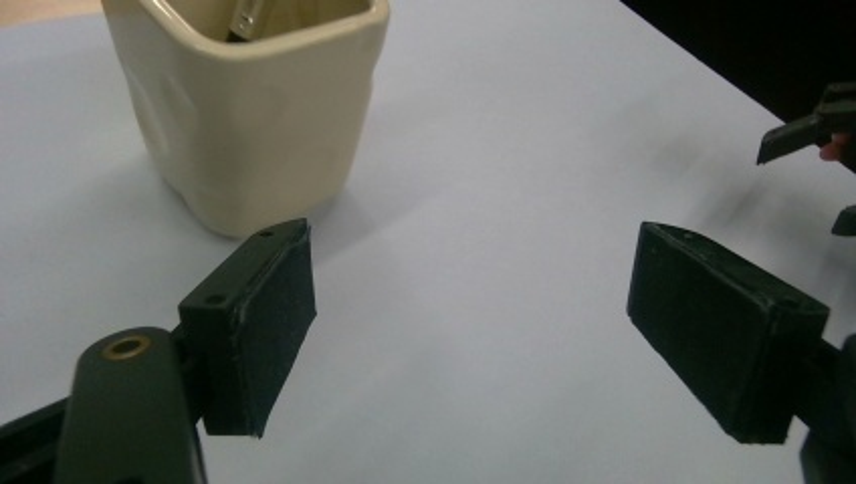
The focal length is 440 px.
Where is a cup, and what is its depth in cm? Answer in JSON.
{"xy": [251, 107], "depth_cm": 14.4}
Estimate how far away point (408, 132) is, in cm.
29.5
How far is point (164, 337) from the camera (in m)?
0.068
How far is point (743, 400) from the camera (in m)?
0.071
